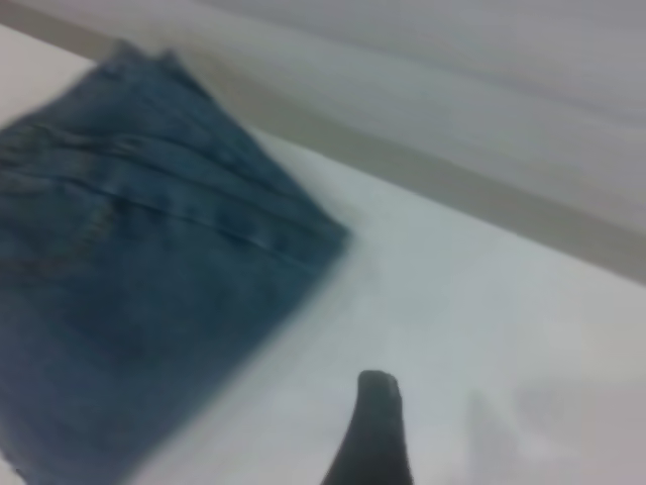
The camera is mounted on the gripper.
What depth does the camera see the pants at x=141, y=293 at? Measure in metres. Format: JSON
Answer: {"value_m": 0.417}
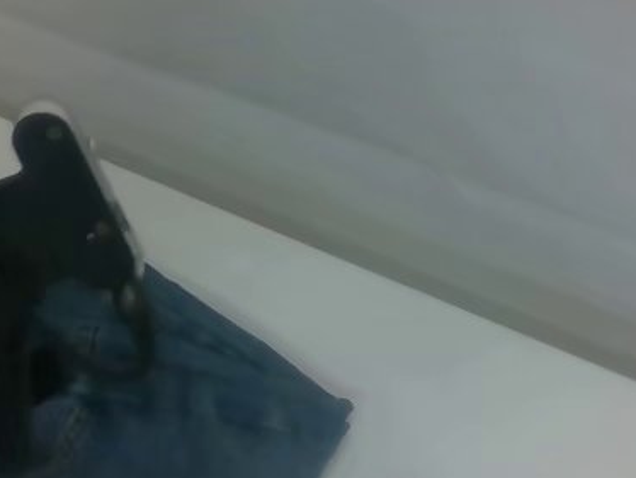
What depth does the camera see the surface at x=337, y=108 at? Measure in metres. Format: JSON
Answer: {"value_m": 0.684}
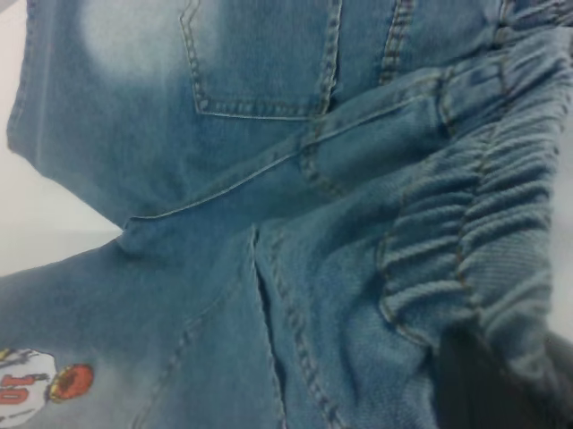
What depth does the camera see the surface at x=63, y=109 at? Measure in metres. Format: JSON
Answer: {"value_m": 0.478}
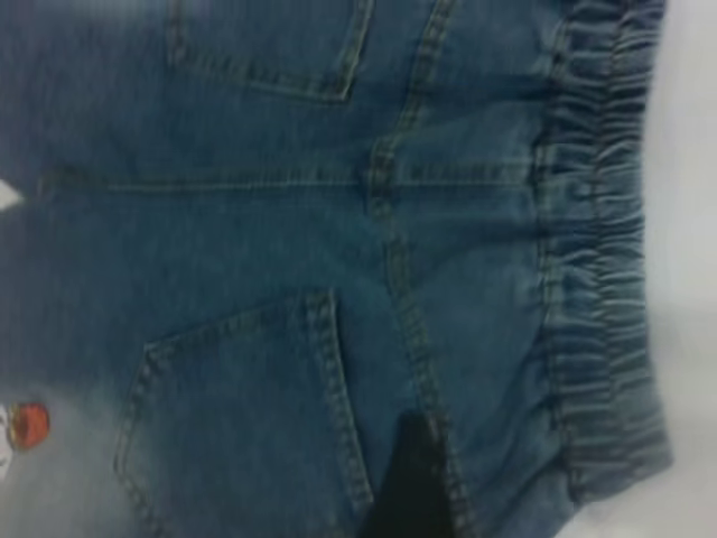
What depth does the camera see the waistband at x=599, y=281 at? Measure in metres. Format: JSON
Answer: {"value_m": 0.286}
